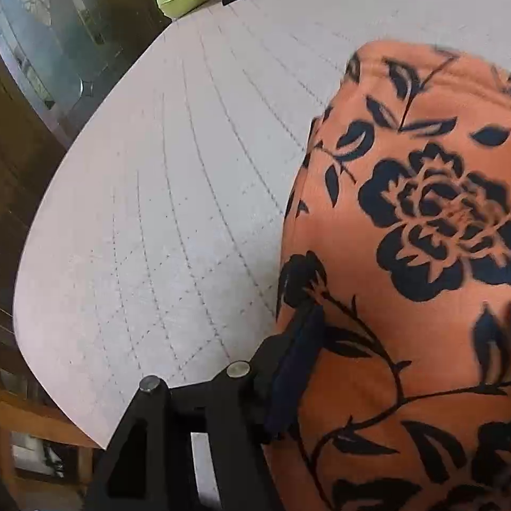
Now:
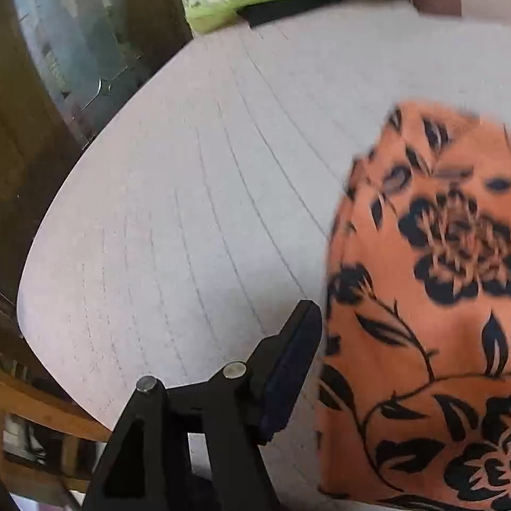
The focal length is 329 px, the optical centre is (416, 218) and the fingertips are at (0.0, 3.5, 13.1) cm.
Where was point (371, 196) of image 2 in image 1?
[325, 163]
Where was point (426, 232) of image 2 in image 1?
[394, 203]
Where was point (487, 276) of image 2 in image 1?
[477, 257]
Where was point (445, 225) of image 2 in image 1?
[420, 194]
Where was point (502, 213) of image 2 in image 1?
[497, 172]
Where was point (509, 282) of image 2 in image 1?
[509, 261]
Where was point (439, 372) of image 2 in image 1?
[411, 390]
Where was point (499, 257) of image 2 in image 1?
[494, 231]
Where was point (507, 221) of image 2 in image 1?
[504, 183]
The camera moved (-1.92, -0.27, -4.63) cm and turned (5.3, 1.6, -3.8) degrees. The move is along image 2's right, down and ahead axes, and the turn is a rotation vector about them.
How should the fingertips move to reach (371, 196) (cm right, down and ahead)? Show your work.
In image 1: (325, 163)
Lens distortion: small
Without the rotation = (325, 163) rotated by (-5.3, -1.6, 3.8) degrees = (319, 187)
Parallax in x = 319 − 371 = -52 px
Pixels from centre = 319 − 416 = -97 px
Depth = (focal length × move right − pixels from centre × move ahead) / parallax = (329 × (-1.92) − (-97) × (-4.63)) / (-52) = (-631.68 − 449.11) / (-52) = -1080.79 / (-52) = 20.8 cm
Right of the camera = (x − centre x) × depth / focal length = (371 − 416) × 20.8 / 329 = -2.8 cm
Down from the camera = (y − centre y) × depth / focal length = (196 − 218) × 20.8 / 329 = -1.4 cm
From the fingertips = (right, down, depth) − fingertips = (-2.8, -1.4, 20.8) − (0.0, 3.5, 13.1) = (-2.8, -4.9, 7.7) cm
Between the fingers? no
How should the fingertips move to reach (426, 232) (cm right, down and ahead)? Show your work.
In image 1: (394, 203)
Lens distortion: small
Without the rotation = (394, 203) rotated by (-5.3, -1.6, 3.8) degrees = (385, 232)
Parallax in x = 385 − 426 = -41 px
Pixels from centre = 385 − 416 = -31 px
Depth = (focal length × move right − pixels from centre × move ahead) / parallax = (329 × (-1.92) − (-31) × (-4.63)) / (-41) = (-631.68 − 143.53) / (-41) = -775.21 / (-41) = 18.9 cm
Right of the camera = (x − centre x) × depth / focal length = (426 − 416) × 18.9 / 329 = 0.6 cm
Down from the camera = (y − centre y) × depth / focal length = (232 − 218) × 18.9 / 329 = 0.8 cm
From the fingertips = (right, down, depth) − fingertips = (0.6, 0.8, 18.9) − (0.0, 3.5, 13.1) = (0.6, -2.7, 5.8) cm
Between the fingers? no
